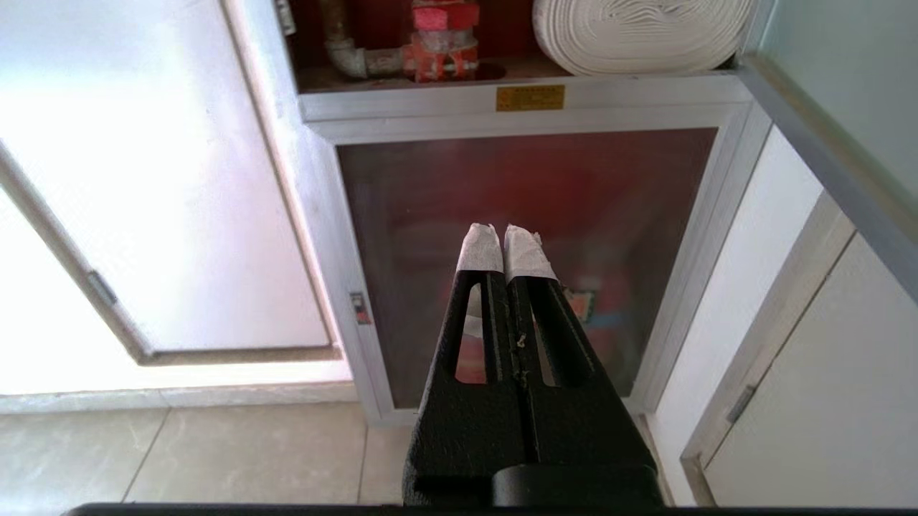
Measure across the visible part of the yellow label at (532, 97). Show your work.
Actual size ≈ 9.2 cm
Edges: (496, 99), (564, 96)
Apparent size = sqrt((564 - 496)^2 + (99 - 96)^2) = 68 px
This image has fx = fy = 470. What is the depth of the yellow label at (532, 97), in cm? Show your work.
Depth = focal length * actual size / apparent size = 470 * 9.2 / 68 = 63.6 cm
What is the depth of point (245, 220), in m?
1.015
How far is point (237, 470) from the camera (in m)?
1.232
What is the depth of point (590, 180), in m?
0.720
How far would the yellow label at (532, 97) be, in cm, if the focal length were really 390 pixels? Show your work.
Depth = focal length * actual size / apparent size = 390 * 9.2 / 68 = 52.8 cm
